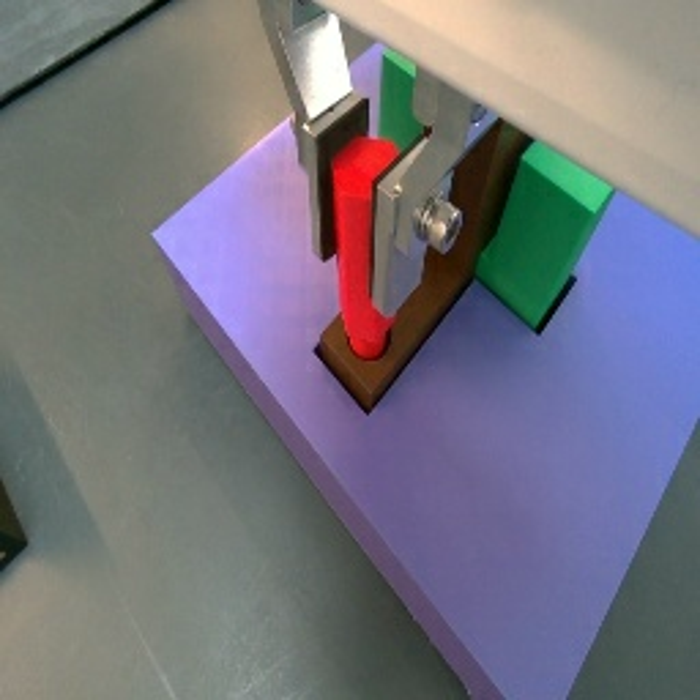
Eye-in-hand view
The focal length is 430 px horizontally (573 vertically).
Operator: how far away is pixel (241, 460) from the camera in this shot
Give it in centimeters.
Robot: About 22.6 cm.
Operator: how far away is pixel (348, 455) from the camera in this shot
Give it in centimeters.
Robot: About 17.0 cm.
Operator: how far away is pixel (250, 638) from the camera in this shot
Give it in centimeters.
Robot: About 19.4 cm.
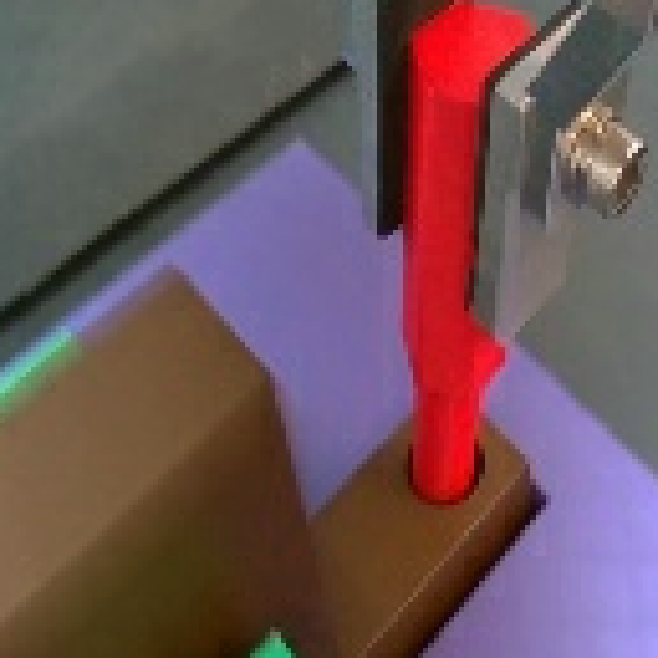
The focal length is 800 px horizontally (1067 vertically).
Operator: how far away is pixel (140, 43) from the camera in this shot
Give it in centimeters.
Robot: About 34.7 cm.
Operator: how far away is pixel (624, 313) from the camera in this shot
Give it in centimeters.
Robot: About 29.3 cm.
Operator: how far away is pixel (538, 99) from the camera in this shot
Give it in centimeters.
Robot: About 11.1 cm.
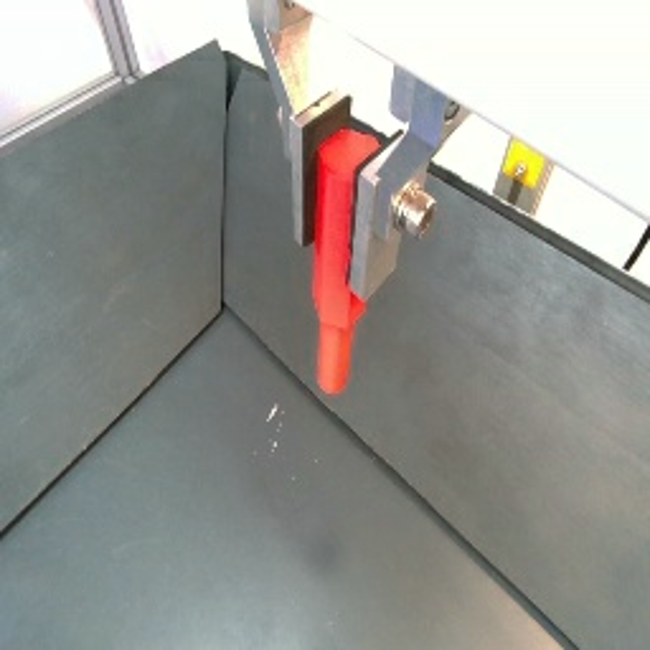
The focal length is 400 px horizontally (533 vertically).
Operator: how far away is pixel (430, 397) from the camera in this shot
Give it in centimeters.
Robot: About 36.0 cm.
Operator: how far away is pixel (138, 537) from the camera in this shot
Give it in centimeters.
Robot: About 35.4 cm.
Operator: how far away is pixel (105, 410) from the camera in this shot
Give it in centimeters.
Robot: About 39.9 cm.
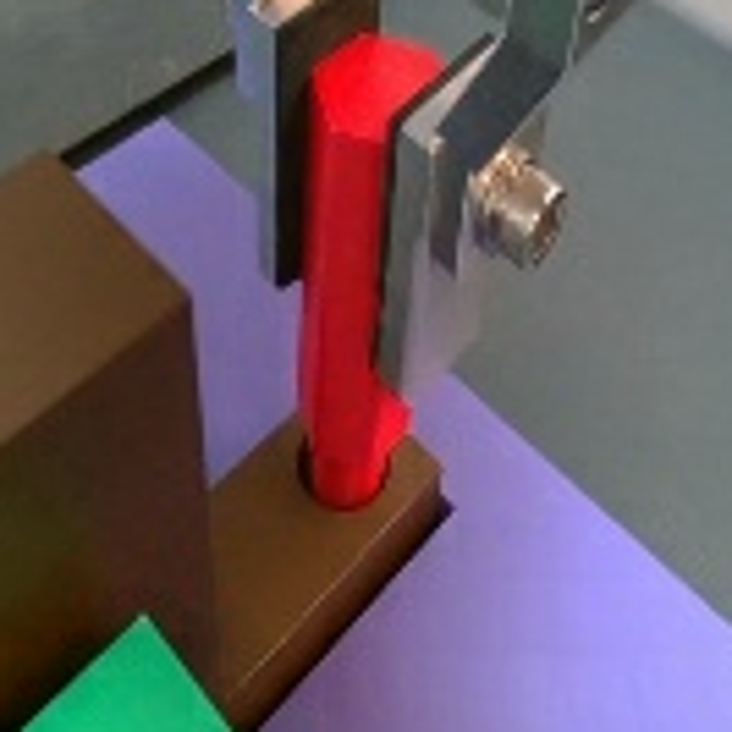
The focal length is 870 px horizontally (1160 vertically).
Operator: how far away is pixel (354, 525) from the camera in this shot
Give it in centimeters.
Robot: About 16.7 cm.
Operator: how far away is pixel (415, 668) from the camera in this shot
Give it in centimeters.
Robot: About 16.2 cm.
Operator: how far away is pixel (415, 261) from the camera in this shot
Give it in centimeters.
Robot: About 12.4 cm.
